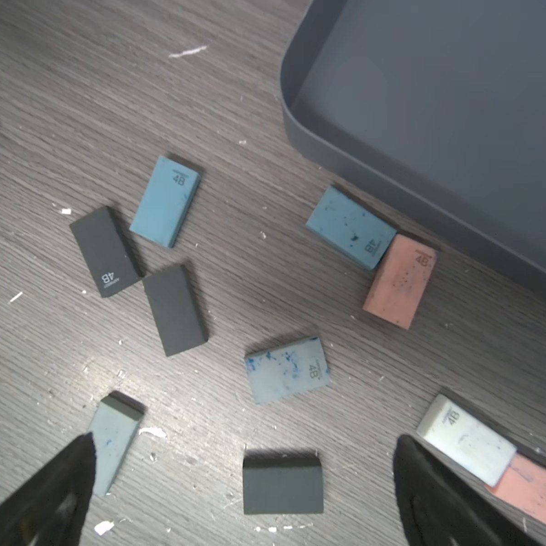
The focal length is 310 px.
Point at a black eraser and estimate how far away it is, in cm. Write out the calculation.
Pixel: (284, 485)
Edges: (242, 482), (323, 481)
Apparent span = √((323 − 242)² + (482 − 481)²) = 81 px
True span ≈ 4.5 cm
Depth = focal length × true span ÷ apparent span = 310 × 4.5 ÷ 81 = 17.2 cm
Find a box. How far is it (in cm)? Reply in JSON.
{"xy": [491, 140], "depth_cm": 17.5}
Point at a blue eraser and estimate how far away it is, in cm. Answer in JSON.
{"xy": [350, 225], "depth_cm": 17.0}
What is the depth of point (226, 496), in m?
0.18
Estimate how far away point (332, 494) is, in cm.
17.7
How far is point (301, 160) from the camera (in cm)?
18.2
